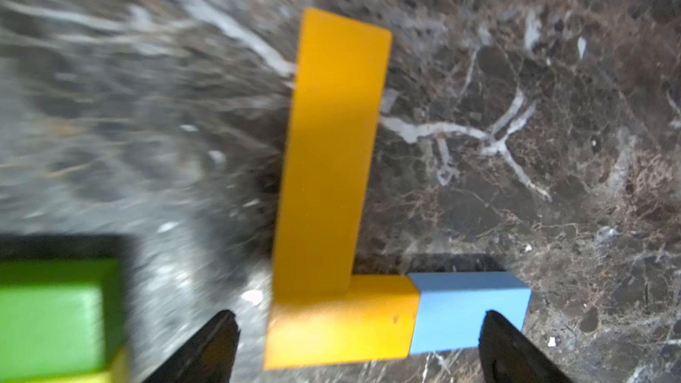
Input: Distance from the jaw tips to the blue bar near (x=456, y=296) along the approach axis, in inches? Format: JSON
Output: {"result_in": 0.8}
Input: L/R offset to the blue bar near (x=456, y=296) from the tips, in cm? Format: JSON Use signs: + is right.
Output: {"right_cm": 4.3}
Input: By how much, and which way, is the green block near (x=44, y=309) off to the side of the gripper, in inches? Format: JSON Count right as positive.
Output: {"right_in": -3.6}
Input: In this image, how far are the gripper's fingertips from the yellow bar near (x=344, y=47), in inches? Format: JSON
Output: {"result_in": 3.4}
